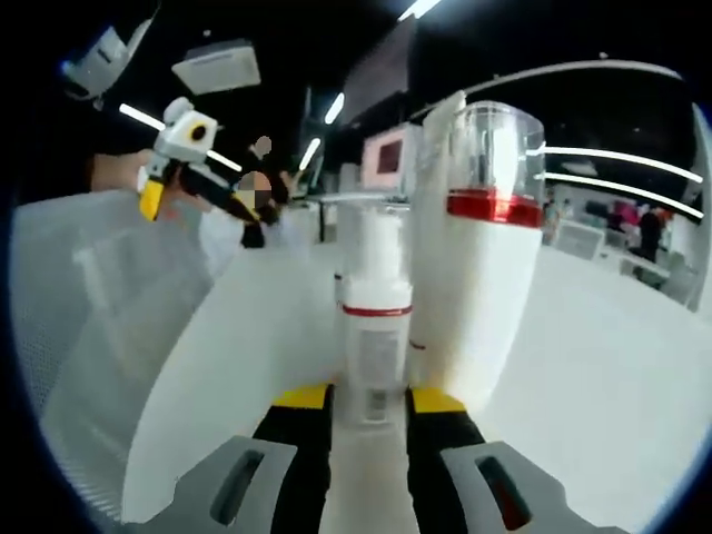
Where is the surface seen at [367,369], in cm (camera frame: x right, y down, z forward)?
(-0.1, 4.0, 9.7)

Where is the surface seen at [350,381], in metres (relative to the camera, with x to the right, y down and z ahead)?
(-0.009, 0.047, 0.101)

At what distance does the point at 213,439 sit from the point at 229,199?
26.6 centimetres

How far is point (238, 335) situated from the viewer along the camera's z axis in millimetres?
199

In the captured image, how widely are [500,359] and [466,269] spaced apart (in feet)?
0.169

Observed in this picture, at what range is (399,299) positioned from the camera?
91 millimetres

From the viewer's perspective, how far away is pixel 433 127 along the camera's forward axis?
118mm

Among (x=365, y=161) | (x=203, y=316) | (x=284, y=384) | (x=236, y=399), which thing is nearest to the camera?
(x=236, y=399)

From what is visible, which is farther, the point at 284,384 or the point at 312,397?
the point at 284,384

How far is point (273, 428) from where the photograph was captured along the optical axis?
0.205 ft

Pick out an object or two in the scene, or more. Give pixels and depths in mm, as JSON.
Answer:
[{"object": "red-banded bottle", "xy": [478, 278], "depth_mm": 84}]

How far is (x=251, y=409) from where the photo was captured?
0.120 m

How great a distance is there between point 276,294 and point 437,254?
0.801 feet

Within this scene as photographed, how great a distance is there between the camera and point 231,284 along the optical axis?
321 millimetres

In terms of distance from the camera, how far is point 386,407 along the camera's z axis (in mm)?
102

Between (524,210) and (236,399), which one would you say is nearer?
(524,210)

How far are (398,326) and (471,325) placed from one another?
31 mm

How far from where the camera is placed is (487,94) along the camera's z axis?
8.145 ft
